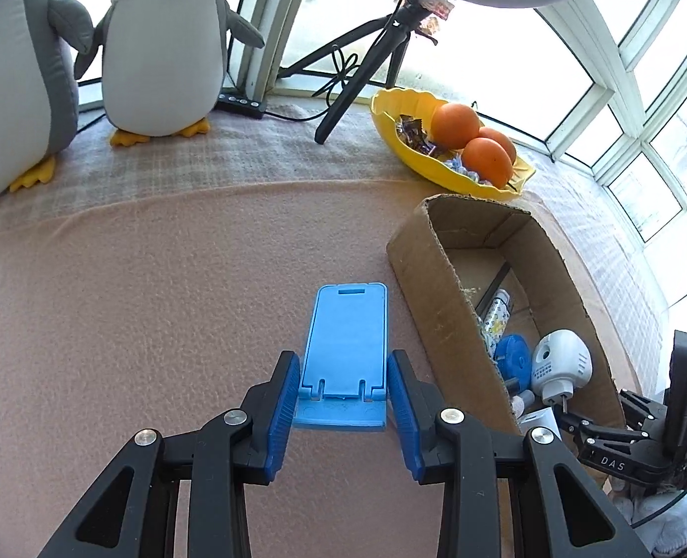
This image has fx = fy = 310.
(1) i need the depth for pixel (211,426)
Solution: 0.069 meters
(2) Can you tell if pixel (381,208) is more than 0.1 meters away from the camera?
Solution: yes
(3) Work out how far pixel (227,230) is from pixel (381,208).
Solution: 0.142 meters
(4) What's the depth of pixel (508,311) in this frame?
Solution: 0.243 meters
